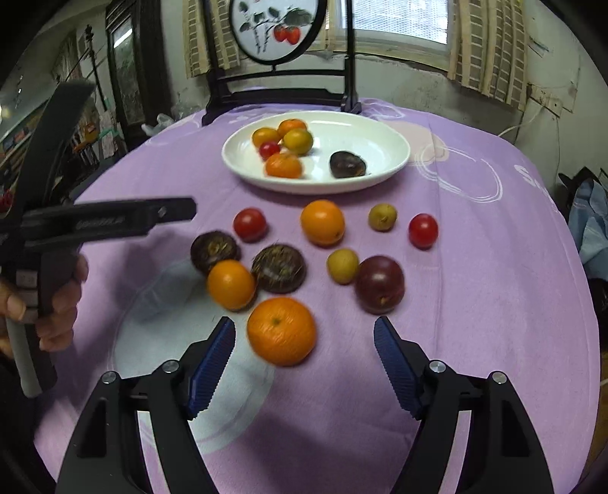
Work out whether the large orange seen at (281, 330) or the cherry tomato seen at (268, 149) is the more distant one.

The cherry tomato.

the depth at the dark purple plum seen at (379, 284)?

5.8 inches.

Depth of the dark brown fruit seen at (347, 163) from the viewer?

9.6 inches.

